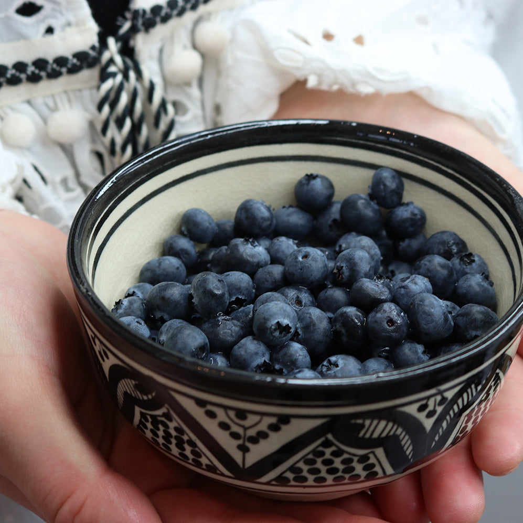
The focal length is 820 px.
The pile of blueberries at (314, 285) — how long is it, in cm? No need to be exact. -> 12 cm.
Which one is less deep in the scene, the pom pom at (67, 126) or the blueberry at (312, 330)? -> The blueberry.
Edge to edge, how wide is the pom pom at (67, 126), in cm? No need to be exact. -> 2 cm.
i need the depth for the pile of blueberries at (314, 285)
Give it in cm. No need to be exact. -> 27 cm.
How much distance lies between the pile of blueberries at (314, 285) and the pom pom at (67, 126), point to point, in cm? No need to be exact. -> 14 cm.
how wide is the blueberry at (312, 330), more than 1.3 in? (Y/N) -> N.
